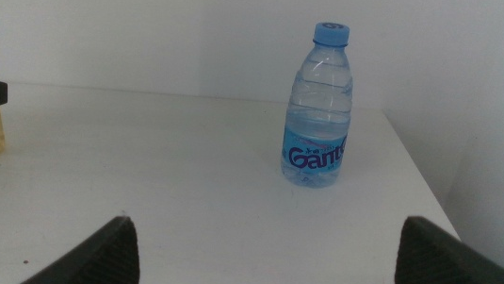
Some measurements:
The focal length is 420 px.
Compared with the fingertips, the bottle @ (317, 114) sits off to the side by 63 mm right.
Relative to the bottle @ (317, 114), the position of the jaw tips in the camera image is lower.
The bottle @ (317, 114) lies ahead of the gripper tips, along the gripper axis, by 290 mm.
